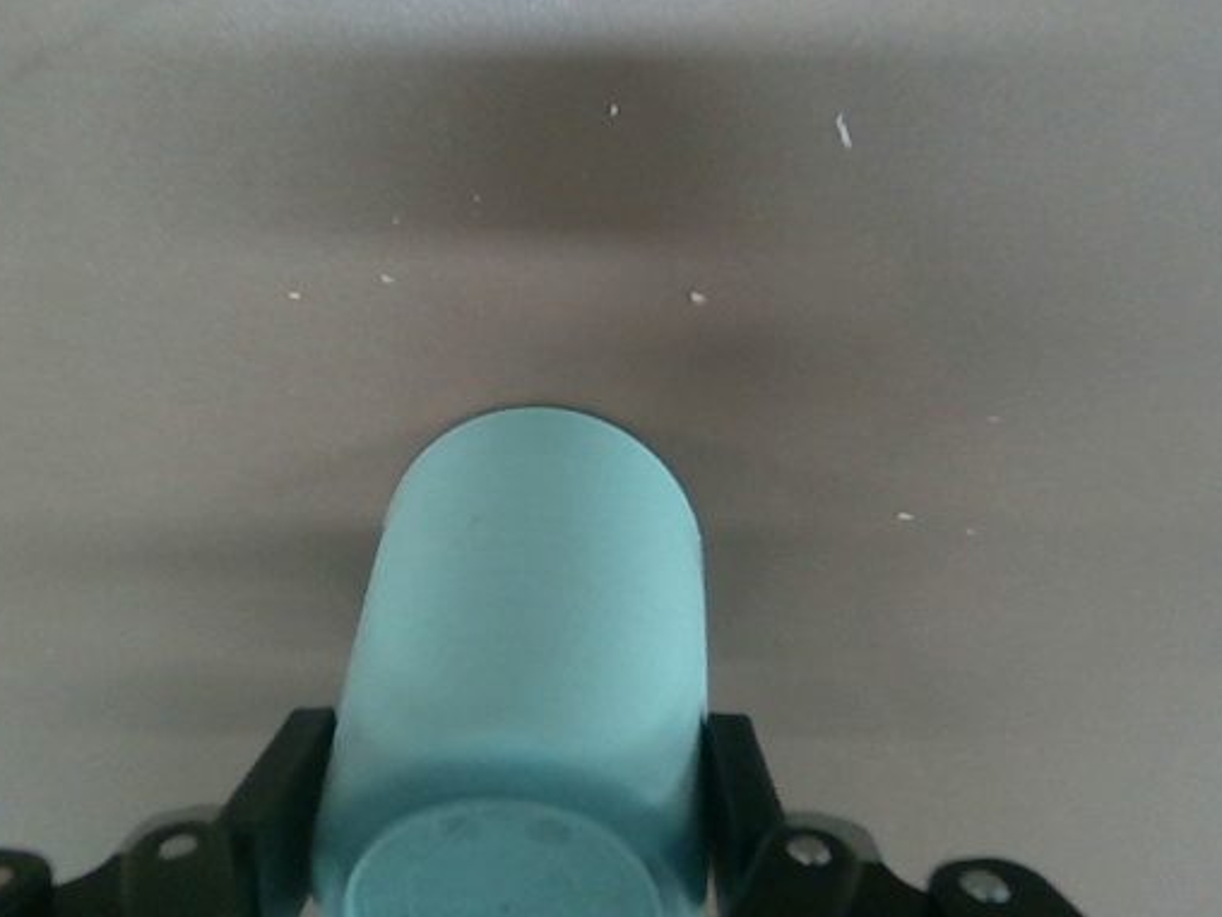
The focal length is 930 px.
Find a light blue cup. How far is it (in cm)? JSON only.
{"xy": [511, 824], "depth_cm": 11.9}
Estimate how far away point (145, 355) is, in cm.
18.2
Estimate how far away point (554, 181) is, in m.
0.17
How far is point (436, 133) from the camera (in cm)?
16.4
